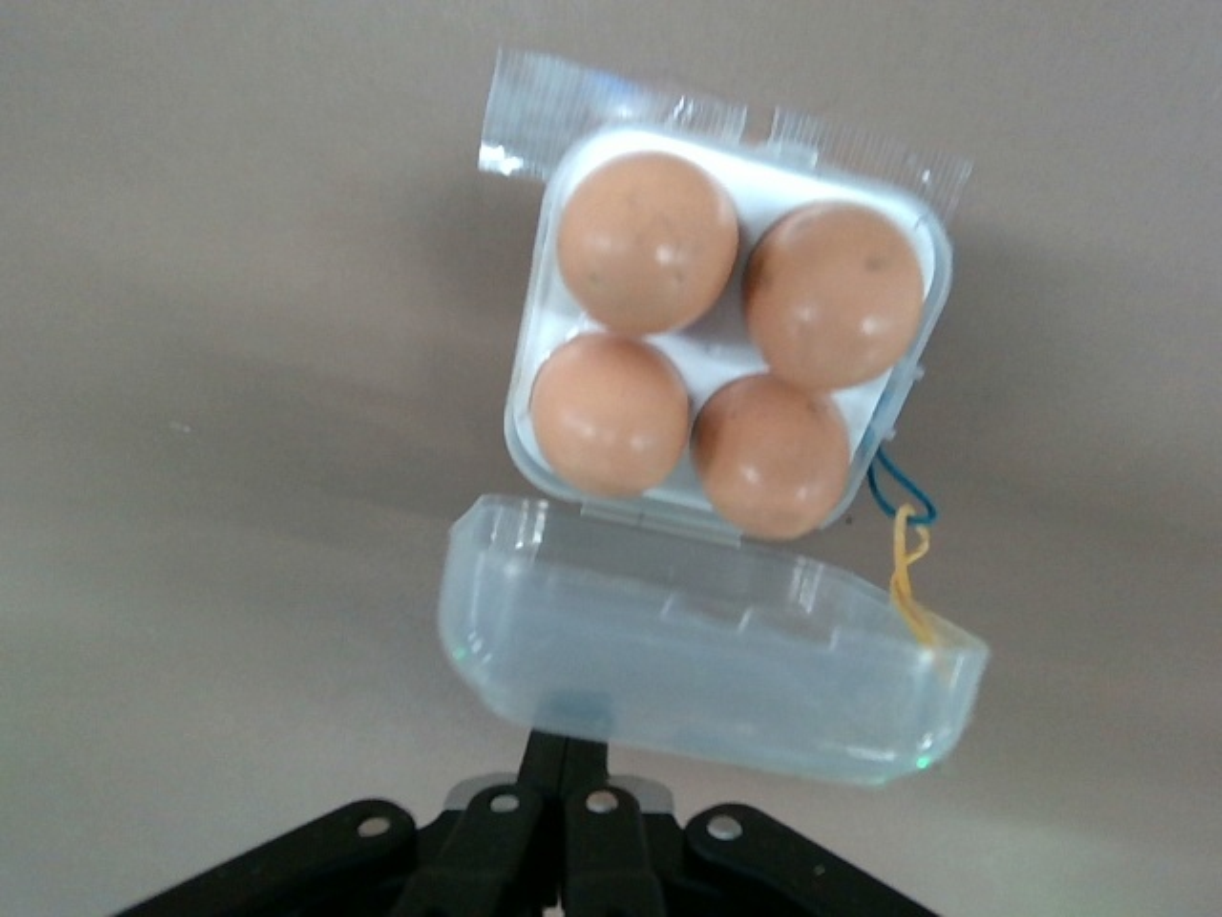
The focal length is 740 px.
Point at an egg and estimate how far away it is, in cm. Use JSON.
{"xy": [646, 237], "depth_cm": 16.4}
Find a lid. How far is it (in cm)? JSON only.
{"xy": [600, 629], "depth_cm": 15.0}
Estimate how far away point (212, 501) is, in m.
0.256
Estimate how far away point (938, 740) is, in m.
0.179
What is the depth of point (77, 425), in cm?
24.1
